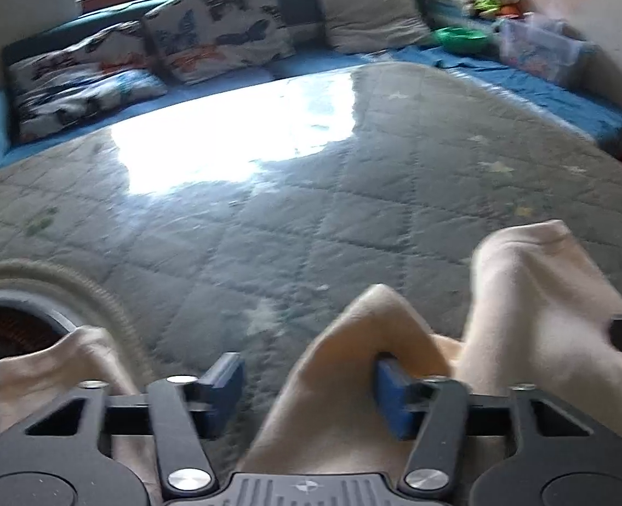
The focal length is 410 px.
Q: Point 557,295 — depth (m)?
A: 0.169 m
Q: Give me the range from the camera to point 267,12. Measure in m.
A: 1.664 m
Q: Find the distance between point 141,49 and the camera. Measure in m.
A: 1.504 m
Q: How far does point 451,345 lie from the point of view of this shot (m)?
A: 0.168 m
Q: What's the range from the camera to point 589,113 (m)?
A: 1.282 m
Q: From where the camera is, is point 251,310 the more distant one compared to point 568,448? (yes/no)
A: yes
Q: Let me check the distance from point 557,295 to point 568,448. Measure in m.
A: 0.130 m
